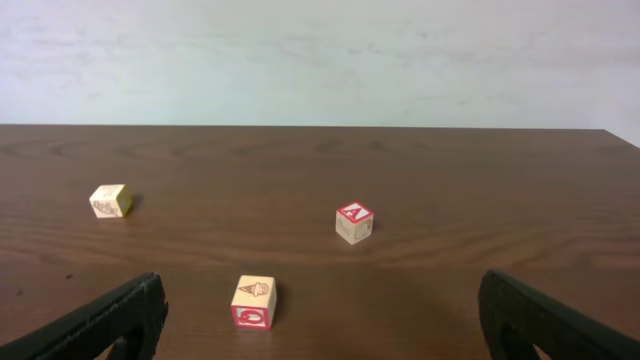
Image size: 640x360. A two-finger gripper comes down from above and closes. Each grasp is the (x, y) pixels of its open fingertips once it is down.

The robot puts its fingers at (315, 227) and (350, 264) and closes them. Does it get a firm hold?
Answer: No

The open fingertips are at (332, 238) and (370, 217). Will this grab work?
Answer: Yes

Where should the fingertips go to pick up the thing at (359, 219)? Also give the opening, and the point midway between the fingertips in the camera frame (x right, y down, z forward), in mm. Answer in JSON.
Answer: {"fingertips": [[331, 213], [378, 245]], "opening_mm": 71, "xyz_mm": [41, 56, 363]}

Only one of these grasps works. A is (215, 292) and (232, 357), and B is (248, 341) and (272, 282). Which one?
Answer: B

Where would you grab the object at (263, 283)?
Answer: [[226, 304], [287, 312]]

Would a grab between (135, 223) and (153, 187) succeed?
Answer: No

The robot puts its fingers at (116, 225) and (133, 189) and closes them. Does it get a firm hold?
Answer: Yes

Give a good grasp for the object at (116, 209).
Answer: [[84, 211], [137, 209]]

